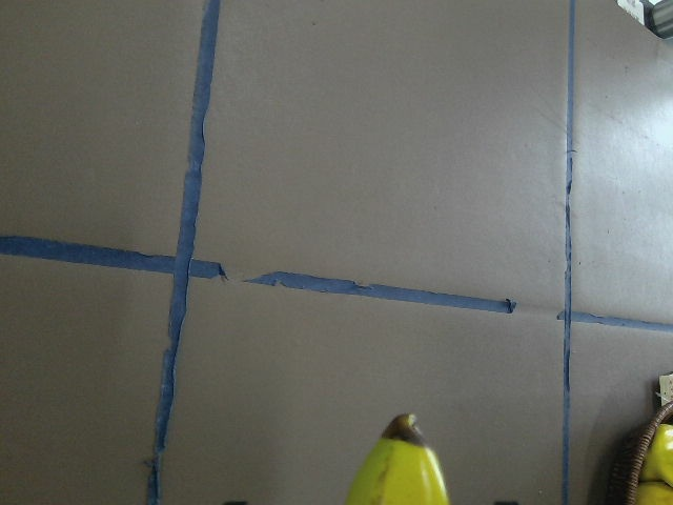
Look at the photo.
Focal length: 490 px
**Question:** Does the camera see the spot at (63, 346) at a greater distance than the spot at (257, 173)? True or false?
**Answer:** false

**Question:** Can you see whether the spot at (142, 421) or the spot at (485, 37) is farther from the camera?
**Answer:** the spot at (485, 37)

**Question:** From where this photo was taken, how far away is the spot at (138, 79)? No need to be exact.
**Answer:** ~278 mm

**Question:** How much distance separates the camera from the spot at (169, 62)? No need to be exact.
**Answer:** ~289 mm

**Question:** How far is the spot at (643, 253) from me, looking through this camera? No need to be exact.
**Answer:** ~594 mm

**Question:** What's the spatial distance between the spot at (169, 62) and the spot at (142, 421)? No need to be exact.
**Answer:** ~206 mm

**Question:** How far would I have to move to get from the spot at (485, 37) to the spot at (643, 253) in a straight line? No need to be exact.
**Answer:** ~338 mm

